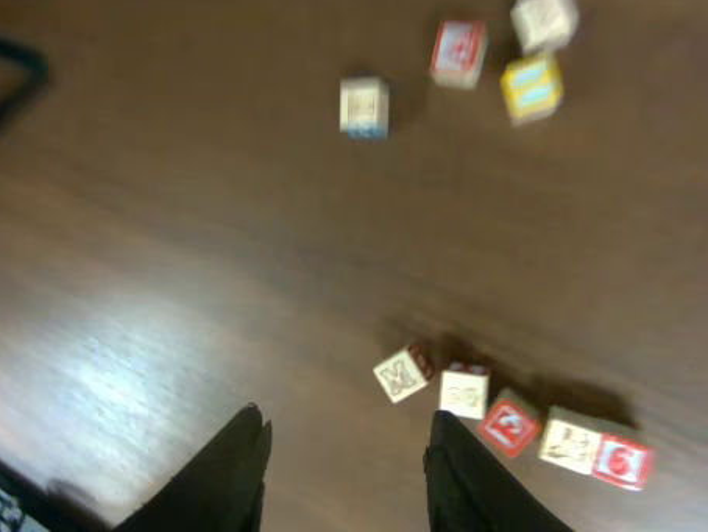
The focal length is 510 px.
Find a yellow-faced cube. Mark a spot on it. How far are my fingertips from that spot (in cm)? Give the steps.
Where the fingertips would meet: at (342, 435), depth ≈ 9.5 cm
Yellow-faced cube: at (529, 81), depth ≈ 33.3 cm
Ahead = object depth − fingertip depth = 33.3 − 9.5 = 23.8 cm
Right of the fingertips ≈ 12.3 cm
Down from the fingertips ≈ -14.6 cm
Distance = √(ahead² + right² + down²) = √(23.8² + 12.3² + (-14.6)²) = 30.5 cm
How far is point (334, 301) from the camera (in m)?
0.418
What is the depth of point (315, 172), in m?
0.423
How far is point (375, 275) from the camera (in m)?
0.406
